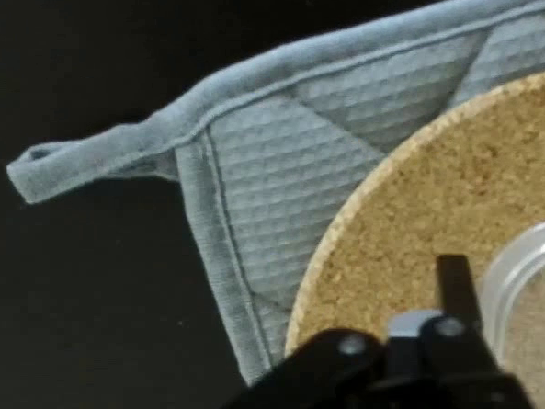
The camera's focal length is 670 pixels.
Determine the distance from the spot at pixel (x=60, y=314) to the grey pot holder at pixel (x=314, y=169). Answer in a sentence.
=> The spot at pixel (x=60, y=314) and the grey pot holder at pixel (x=314, y=169) sit about 8.4 cm from each other.
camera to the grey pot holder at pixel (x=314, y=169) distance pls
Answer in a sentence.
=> The distance between the lens and the grey pot holder at pixel (x=314, y=169) is 18.1 cm.
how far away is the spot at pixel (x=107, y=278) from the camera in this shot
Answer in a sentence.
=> The spot at pixel (x=107, y=278) has a depth from the camera of 19.9 cm.
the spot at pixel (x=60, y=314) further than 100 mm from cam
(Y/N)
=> Y.
